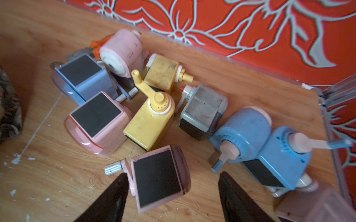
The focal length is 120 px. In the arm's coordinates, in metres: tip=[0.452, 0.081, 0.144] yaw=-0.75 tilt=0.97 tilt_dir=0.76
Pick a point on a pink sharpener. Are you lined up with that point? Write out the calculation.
Pink sharpener: at (158, 176)
Going straight down, the gripper lands at: (170, 180)
Gap right in the picture ≈ -0.014 m
Gap up in the picture ≈ 0.003 m
Picture right, in the arm's axes = (cos(yaw), sin(yaw)) = (cos(-0.75), sin(-0.75)) = (0.732, -0.682)
Picture up, in the arm's axes = (-sin(yaw), cos(yaw)) = (0.682, 0.732)
Move = gap right · picture right + gap up · picture up = -0.014 · (0.732, -0.682) + 0.003 · (0.682, 0.732) = (-0.008, 0.012) m
New position = tip + move = (0.452, 0.081) + (-0.008, 0.012) = (0.444, 0.093) m
Distance to move = √((-0.008)² + 0.012²) = 0.014 m
Lined up (within 0.02 m)? 0.014 < 0.02, so yes
